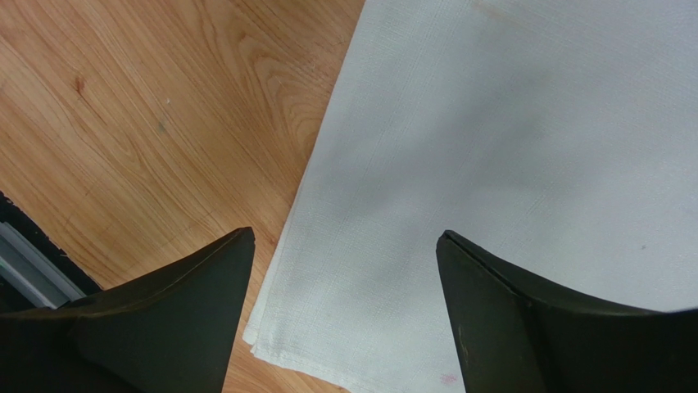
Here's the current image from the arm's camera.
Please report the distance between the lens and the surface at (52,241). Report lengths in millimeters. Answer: Around 208 millimeters.
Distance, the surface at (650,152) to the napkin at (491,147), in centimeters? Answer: About 6.7 centimeters.
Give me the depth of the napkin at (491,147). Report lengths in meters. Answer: Its depth is about 0.161 meters.
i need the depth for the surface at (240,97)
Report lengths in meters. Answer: Maybe 0.166 meters.
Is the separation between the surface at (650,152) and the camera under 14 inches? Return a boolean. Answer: true
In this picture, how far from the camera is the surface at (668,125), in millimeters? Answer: The depth is 149 millimeters.
